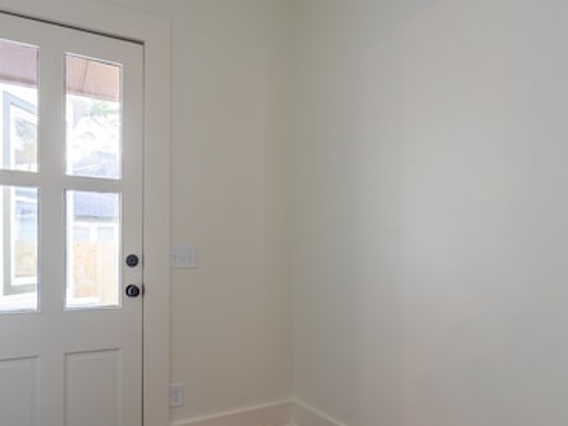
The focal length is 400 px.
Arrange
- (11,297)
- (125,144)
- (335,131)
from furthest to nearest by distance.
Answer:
(335,131)
(125,144)
(11,297)

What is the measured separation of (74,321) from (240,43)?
1.86 m

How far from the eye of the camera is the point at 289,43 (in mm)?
2771

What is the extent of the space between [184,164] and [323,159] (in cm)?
81

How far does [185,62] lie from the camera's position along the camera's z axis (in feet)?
7.55

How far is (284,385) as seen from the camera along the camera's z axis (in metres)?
2.52

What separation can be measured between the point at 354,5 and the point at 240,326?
1.88 metres

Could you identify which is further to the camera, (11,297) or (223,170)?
(223,170)

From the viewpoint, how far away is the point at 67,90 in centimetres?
191

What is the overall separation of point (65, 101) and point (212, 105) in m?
0.81

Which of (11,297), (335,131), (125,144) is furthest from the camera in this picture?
(335,131)

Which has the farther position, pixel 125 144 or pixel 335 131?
pixel 335 131

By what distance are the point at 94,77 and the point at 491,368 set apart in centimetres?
220

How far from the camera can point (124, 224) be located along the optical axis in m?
2.01

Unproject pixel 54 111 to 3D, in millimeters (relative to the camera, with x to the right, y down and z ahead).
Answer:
(-1113, -491, 1853)

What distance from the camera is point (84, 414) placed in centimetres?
179

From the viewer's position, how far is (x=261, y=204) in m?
2.55

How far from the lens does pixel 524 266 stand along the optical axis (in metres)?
1.62

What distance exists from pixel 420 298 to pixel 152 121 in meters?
1.59

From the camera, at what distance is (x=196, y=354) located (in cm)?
219

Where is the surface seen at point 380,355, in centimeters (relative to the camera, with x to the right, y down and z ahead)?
(46, 72, 206)

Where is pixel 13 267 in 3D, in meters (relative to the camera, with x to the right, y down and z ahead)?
(-1.27, 0.25, 1.69)

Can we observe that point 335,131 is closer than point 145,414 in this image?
No
